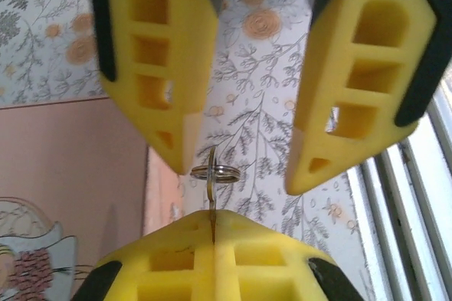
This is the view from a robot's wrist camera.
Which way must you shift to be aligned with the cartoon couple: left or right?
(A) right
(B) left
B
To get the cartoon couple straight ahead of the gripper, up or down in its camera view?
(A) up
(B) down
B
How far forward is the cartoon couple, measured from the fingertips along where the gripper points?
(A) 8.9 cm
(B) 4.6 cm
B
